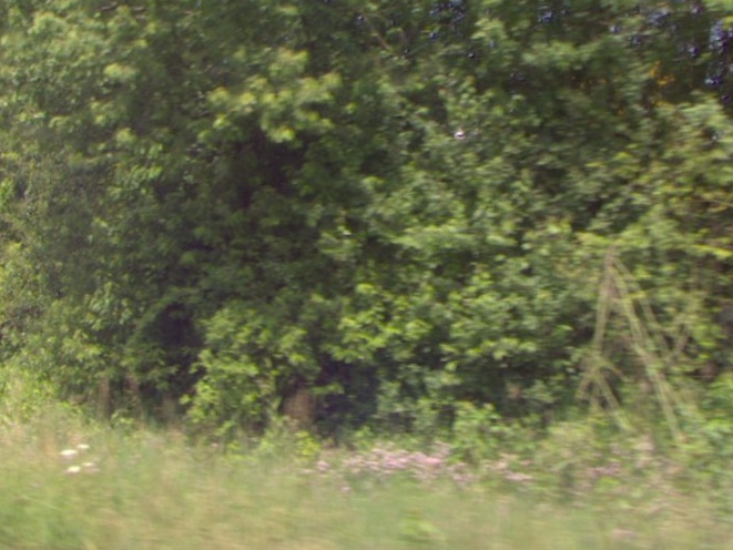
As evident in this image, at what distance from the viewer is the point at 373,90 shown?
1223cm

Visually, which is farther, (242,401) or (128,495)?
(242,401)

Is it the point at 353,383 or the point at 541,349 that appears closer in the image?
the point at 541,349

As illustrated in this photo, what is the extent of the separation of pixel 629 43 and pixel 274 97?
12.4ft

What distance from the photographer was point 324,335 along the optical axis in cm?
1191

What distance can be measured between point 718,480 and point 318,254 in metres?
4.97

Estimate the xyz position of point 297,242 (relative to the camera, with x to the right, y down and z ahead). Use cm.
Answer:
(-81, -38, 1284)

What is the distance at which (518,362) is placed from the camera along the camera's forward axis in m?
11.3

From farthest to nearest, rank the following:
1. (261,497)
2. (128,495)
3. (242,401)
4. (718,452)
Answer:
1. (242,401)
2. (718,452)
3. (128,495)
4. (261,497)

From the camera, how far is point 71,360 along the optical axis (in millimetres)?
15062

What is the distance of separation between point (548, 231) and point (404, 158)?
7.98ft

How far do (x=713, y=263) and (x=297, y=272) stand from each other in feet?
13.6

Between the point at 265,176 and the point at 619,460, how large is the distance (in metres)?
5.71

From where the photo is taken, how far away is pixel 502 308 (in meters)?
10.9

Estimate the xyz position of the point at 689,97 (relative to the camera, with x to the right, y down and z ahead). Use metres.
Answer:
(3.18, -1.74, 12.06)

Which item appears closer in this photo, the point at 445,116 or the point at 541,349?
the point at 541,349

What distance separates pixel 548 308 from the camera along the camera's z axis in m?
10.9

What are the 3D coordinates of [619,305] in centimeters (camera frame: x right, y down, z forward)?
(225, 27, 1068)

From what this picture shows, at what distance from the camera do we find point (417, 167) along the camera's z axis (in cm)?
1303

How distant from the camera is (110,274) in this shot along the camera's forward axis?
522 inches

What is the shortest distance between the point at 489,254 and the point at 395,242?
0.95 m

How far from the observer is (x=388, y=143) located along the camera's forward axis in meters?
12.6

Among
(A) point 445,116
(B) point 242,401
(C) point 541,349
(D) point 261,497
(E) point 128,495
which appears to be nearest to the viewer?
(D) point 261,497
